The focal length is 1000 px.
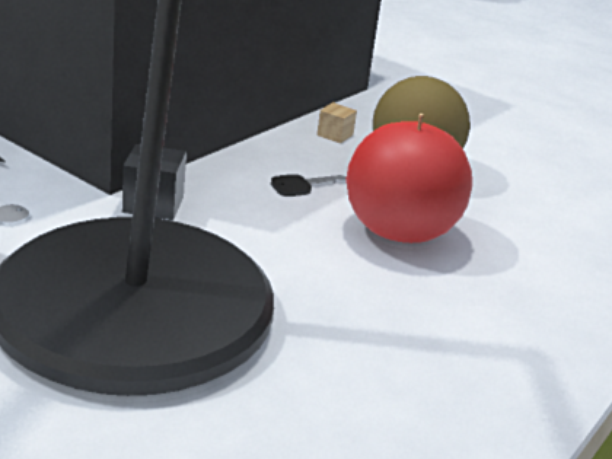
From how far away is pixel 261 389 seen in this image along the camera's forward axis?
50.4 cm

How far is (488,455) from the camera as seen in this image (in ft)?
1.579

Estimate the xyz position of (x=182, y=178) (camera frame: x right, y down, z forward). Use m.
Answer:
(-0.081, -0.033, 0.651)

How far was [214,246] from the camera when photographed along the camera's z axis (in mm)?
582

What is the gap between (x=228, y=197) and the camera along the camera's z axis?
0.673 metres

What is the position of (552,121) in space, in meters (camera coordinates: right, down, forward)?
(0.212, -0.093, 0.857)

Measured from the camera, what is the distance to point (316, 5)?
760 millimetres

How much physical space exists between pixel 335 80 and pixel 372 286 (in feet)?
0.905

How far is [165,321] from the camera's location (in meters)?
0.514

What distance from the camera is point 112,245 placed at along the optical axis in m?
0.571

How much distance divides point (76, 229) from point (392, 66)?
0.438 meters

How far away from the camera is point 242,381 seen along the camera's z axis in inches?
19.99

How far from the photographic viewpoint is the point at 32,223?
2.019 feet

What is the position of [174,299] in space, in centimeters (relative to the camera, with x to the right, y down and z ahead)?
(-7.0, 3.7, 53.1)
